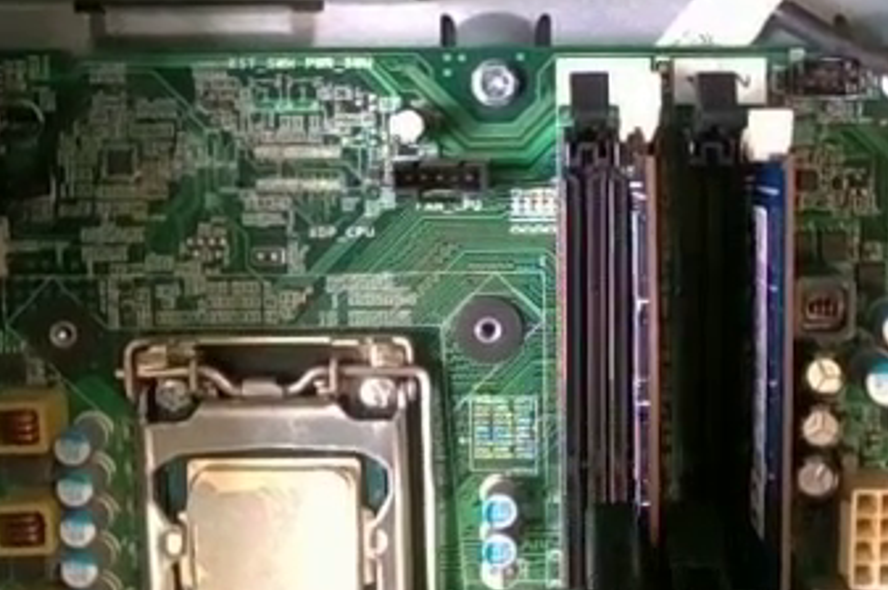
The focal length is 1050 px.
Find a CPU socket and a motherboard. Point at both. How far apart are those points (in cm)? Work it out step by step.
CPU socket: pixel (288, 446), depth ≈ 18.2 cm
Motherboard: pixel (148, 370), depth ≈ 18.1 cm
Difference across the image ≈ 2.8 cm
Depth difference = 18.2 - 18.1 = 0.1 cm
Distance = √(difference across the image² + depth difference²) = √(2.8² + 0.1²) = 2.8 cm
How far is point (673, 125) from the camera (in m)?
0.17
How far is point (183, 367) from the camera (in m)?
0.18
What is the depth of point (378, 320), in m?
0.18
